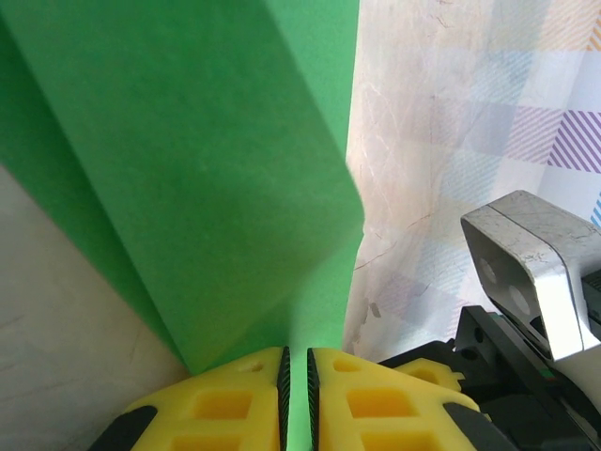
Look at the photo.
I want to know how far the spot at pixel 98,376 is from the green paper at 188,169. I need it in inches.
Around 1.5 in.

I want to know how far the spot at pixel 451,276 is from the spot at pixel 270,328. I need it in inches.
Around 7.7 in.

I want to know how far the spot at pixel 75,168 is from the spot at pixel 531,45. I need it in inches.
Around 11.4 in.

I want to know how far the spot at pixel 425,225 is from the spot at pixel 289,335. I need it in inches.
Around 4.1 in.

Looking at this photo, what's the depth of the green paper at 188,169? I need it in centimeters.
The green paper at 188,169 sits about 6.3 cm away.

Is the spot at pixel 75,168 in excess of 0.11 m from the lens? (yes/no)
No.

